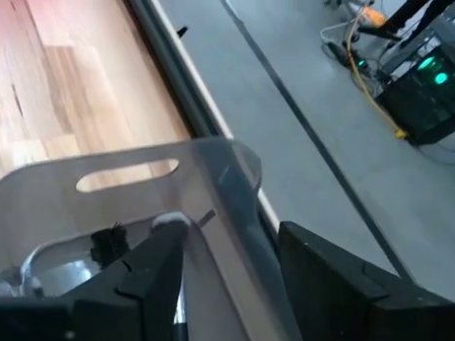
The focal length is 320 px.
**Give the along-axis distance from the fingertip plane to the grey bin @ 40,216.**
About 5.5 centimetres.

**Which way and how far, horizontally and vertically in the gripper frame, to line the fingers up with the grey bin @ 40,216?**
9.6 centimetres to the left, then 2.2 centimetres down.

